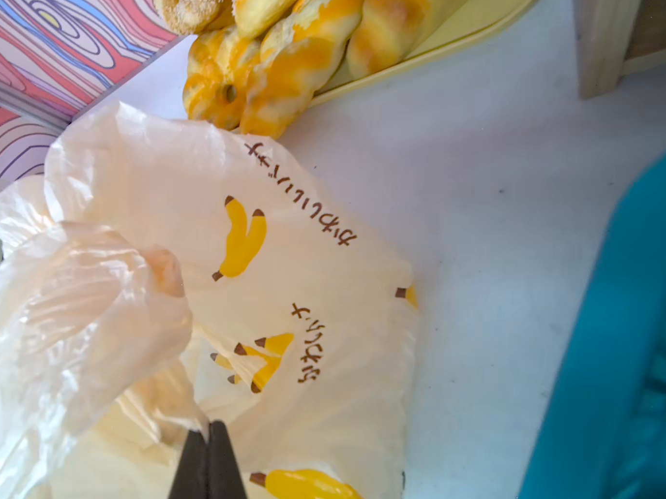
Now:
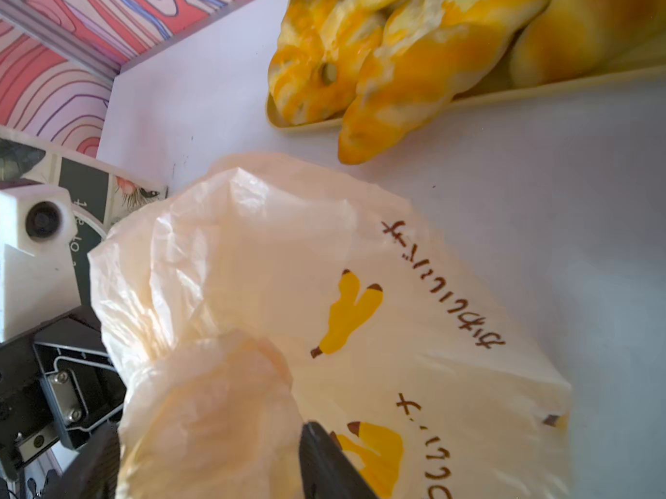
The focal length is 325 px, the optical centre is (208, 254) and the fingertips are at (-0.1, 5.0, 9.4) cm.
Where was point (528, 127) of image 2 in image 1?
[369, 110]
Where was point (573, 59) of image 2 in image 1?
[383, 55]
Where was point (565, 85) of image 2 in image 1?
[381, 74]
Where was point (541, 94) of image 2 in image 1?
[368, 84]
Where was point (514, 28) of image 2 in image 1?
[343, 38]
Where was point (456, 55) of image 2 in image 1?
[304, 60]
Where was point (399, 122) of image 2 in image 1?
[275, 117]
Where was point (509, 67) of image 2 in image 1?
[348, 67]
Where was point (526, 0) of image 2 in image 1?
[343, 16]
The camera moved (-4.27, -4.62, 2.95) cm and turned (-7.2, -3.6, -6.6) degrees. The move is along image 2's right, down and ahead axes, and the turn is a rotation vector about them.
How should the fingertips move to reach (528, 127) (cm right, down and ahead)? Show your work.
Match in image 1: (369, 110)
Lens distortion: small
With the camera's turn undone = (369, 110) rotated by (7.2, 3.6, 6.6) degrees = (427, 75)
Shift in x = 427 - 528 = -101 px
Pixels from centre = 427 - 208 = 219 px
Depth = (focal length * move right - pixels from centre * move ahead) / shift = (325 * (-4.27) - 219 * 2.95) / (-101) = (-1387.75 - 646.05) / (-101) = -2033.8 / (-101) = 20.1 cm
Right of the camera ~ 19.9 cm
Down from the camera ~ -7.4 cm
From the fingertips = (right, down, depth) - fingertips = (19.9, -7.4, 20.1) - (-0.1, 5.0, 9.4) = (20.0, -12.4, 10.7) cm
Between the fingers? no
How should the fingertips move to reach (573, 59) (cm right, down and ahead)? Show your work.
Match in image 1: (383, 55)
Lens distortion: small
With the camera's turn undone = (383, 55) rotated by (7.2, 3.6, 6.6) degrees = (455, 10)
Shift in x = 455 - 573 = -118 px
Pixels from centre = 455 - 208 = 247 px
Depth = (focal length * move right - pixels from centre * move ahead) / shift = (325 * (-4.27) - 247 * 2.95) / (-118) = (-1387.75 - 728.65) / (-118) = -2116.4 / (-118) = 17.9 cm
Right of the camera ~ 20.2 cm
Down from the camera ~ -10.1 cm
From the fingertips = (right, down, depth) - fingertips = (20.2, -10.1, 17.9) - (-0.1, 5.0, 9.4) = (20.3, -15.1, 8.5) cm
Between the fingers? no
